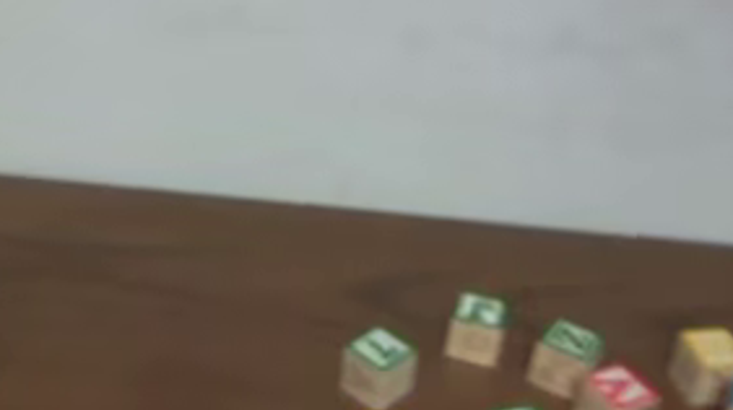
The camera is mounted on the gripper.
Depth to the yellow-faced cube at (710, 359), please.
[A] 72.4 cm
[B] 47.5 cm
B
open gripper how much for the yellow-faced cube at (710, 359)?
[A] 3.0 cm
[B] 4.3 cm
B
